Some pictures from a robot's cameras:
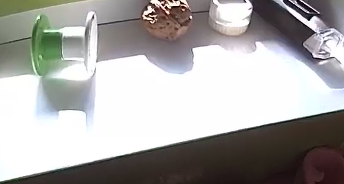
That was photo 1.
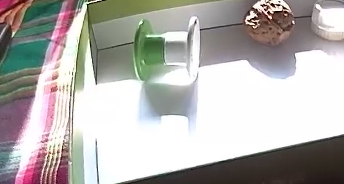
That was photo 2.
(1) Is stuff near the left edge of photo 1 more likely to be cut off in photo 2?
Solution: no
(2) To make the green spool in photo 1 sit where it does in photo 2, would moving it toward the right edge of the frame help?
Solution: yes
